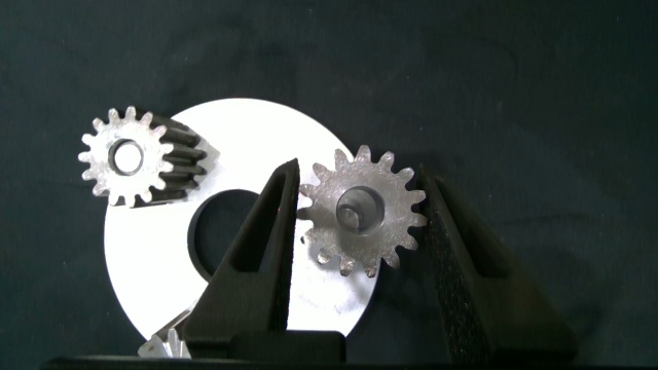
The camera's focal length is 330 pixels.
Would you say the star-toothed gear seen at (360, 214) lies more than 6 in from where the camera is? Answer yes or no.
No
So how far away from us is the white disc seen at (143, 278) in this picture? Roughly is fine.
Maybe 6 in.
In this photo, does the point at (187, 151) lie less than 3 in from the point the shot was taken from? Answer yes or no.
No
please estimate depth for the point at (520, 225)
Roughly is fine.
Around 6 in.
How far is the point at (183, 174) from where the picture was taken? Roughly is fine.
It's 6 in away.
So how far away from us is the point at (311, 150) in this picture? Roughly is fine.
6 in from the camera.
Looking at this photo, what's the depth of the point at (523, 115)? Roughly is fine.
Estimated at 6 in.
